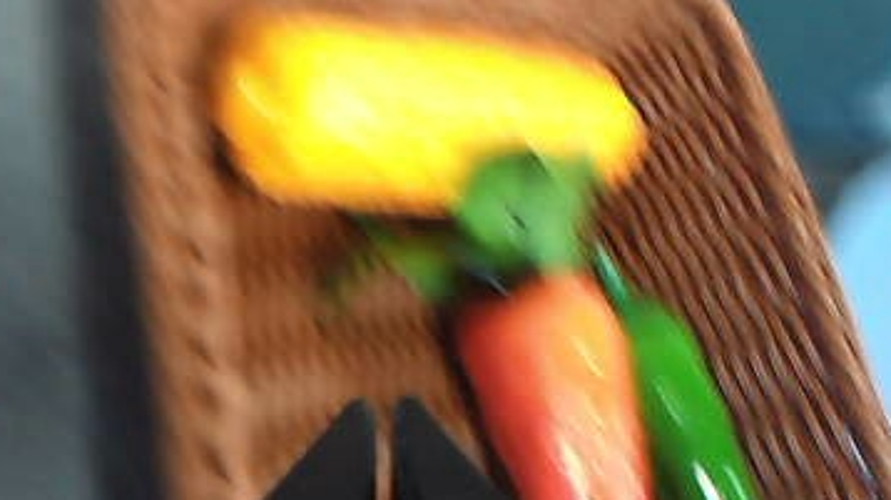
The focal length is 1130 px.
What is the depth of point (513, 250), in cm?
29.0
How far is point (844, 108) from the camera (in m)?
0.46
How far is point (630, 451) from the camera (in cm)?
27.5
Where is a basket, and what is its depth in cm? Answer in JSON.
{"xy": [718, 230], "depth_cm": 33.2}
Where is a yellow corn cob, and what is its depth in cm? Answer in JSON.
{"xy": [347, 113], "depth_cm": 26.2}
